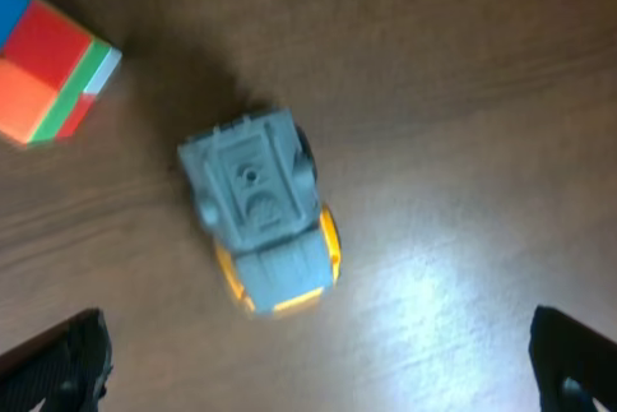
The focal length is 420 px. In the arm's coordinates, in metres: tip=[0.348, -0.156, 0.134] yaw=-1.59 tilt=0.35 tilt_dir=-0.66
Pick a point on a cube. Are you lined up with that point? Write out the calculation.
Cube: at (1, 56)
Going straight down, the gripper lands at: (269, 239)
Offset right in the image ≈ -0.098 m
Offset up in the image ≈ 0.071 m
Image right, in the arm's axes = (cos(yaw), sin(yaw)) = (cos(-1.59), sin(-1.59)) = (-0.019, -1.000)
Image up, in the arm's axes = (-sin(yaw), cos(yaw)) = (1.000, -0.019)
Move = offset right × image right + offset up × image up = -0.098 × (-0.019, -1.000) + 0.071 × (1.000, -0.019) = (0.073, 0.097) m
New position = tip + move = (0.348, -0.156) + (0.073, 0.097) = (0.421, -0.059) m
Distance to move = √(0.073² + 0.097²) = 0.121 m
Lined up (within 0.02 m)? 0.121 ≥ 0.02, so no
